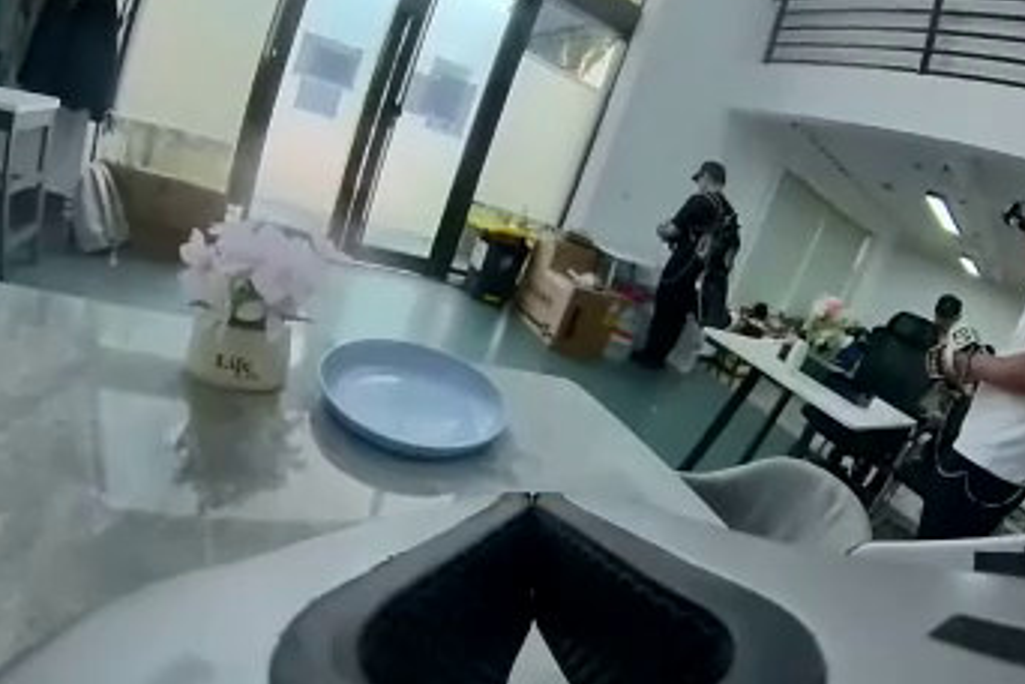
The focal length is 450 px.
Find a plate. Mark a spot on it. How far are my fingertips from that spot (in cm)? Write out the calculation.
Where the fingertips would meet: pixel (550, 484), depth ≈ 11.0 cm
Plate: pixel (403, 397), depth ≈ 58.0 cm
Ahead = object depth − fingertip depth = 58.0 − 11.0 = 47.0 cm
Right of the fingertips ≈ -16.3 cm
Down from the fingertips ≈ 10.7 cm
Distance = √(ahead² + right² + down²) = √(47.0² + (-16.3)² + 10.7²) = 50.9 cm
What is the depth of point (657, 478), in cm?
61.1
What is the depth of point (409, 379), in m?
0.626
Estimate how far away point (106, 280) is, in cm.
170.3
